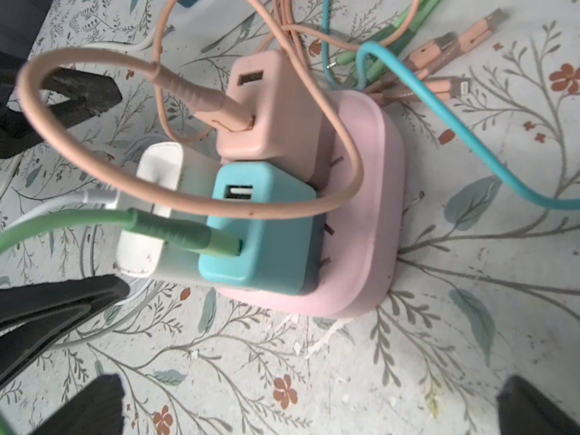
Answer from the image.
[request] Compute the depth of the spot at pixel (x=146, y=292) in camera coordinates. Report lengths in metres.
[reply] roughly 0.272 metres
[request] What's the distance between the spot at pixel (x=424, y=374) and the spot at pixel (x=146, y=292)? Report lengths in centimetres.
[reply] roughly 18.9 centimetres
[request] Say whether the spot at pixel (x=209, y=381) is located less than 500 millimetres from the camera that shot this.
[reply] yes
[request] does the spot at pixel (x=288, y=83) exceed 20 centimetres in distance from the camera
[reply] no
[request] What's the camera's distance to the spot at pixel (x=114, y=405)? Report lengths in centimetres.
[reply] roughly 9.7 centimetres
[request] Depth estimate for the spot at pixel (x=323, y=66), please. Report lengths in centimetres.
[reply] roughly 21.9 centimetres
